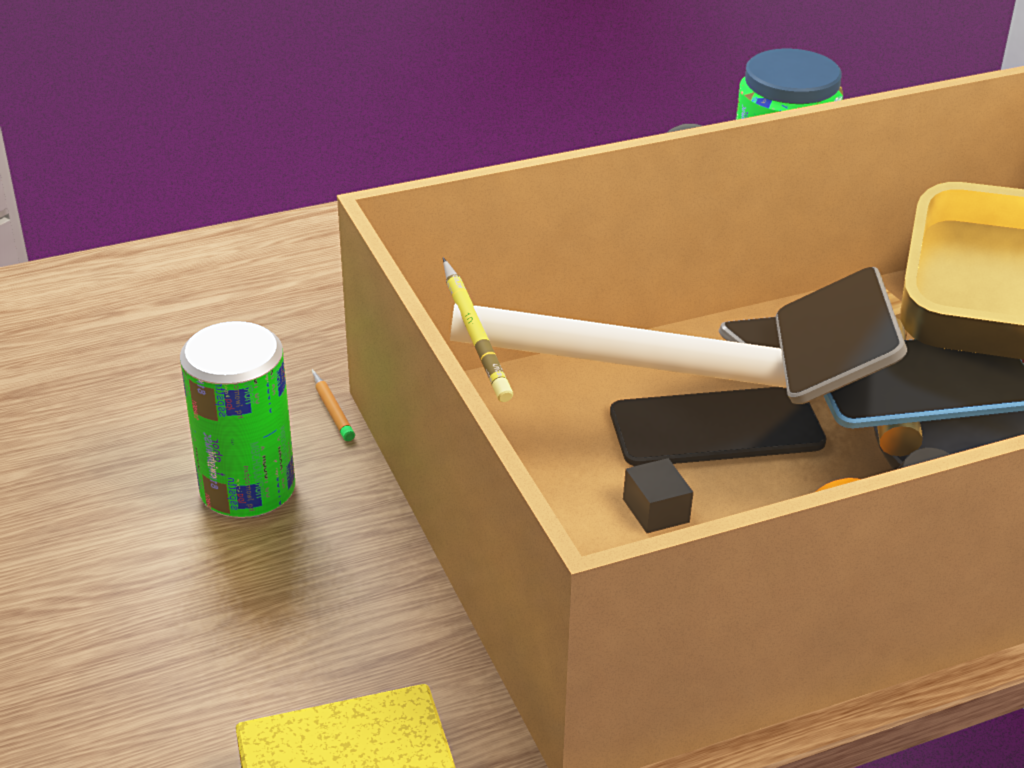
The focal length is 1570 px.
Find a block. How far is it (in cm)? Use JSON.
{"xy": [657, 495], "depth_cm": 104.2}
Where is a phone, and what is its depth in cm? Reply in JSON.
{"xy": [931, 388], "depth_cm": 100.8}
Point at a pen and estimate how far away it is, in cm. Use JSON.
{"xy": [478, 335], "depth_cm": 100.5}
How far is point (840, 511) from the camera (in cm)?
83.5
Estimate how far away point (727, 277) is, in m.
1.246
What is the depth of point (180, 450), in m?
1.123
